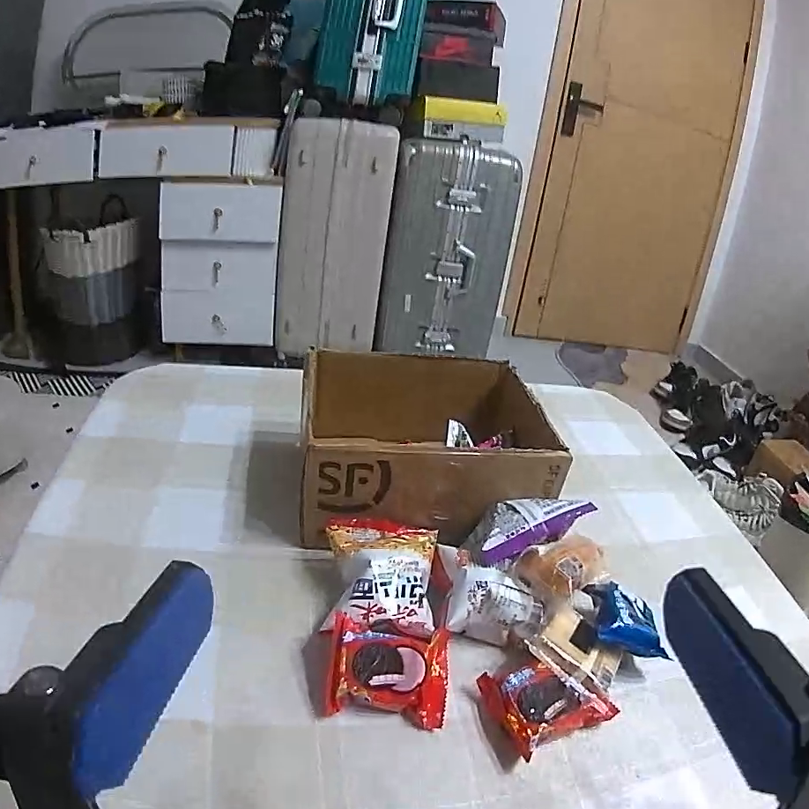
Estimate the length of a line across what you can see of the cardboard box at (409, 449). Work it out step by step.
Physical size ≈ 20.0 cm
Edges: (303, 448), (569, 453)
Apparent size = √((569 - 303)² + (453 - 448)²) = 266 px
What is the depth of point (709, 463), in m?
1.465
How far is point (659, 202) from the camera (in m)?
2.051
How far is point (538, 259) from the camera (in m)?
2.095
